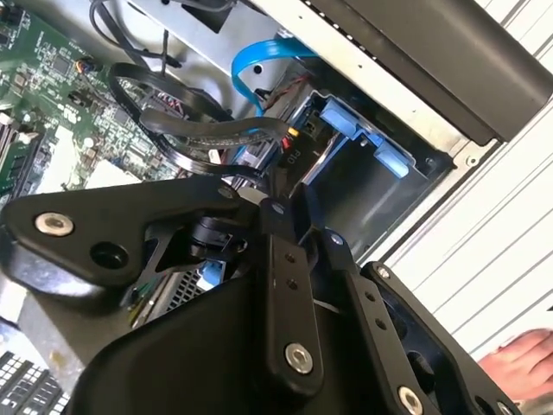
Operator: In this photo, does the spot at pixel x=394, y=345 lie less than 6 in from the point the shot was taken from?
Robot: yes
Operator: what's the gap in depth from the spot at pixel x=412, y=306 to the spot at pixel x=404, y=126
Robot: approximately 1.7 in
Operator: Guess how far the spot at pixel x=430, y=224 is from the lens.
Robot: approximately 13.2 in
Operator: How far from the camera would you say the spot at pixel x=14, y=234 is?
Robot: approximately 2.5 in
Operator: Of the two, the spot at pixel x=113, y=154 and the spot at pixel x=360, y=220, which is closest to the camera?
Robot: the spot at pixel x=360, y=220
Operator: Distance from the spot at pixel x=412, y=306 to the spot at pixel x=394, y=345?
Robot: approximately 1.2 in
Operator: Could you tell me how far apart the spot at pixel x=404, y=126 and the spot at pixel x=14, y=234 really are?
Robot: approximately 5.5 in
